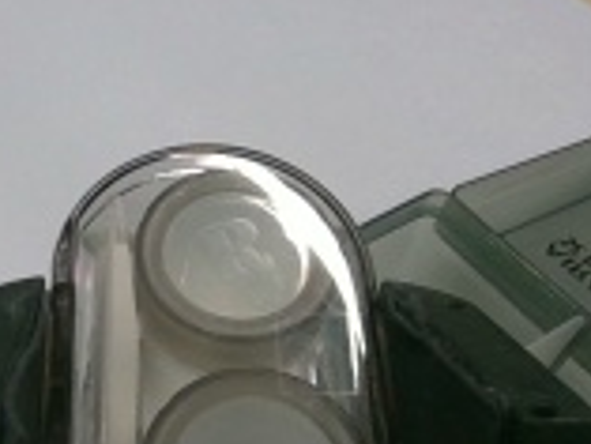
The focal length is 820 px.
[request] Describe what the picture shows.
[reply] A clear plastic case with a rounded end and round parts inside sits between two dark gripper fingers, with a translucent green container behind it on a pale surface.
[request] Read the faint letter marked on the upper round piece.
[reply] R
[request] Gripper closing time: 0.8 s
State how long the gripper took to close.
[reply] 0.8 s
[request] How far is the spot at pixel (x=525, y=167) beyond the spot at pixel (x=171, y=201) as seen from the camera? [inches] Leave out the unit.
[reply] 6.8
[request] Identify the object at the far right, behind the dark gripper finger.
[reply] a translucent green plastic container
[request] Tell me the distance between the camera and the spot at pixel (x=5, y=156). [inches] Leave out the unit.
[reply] 10.5
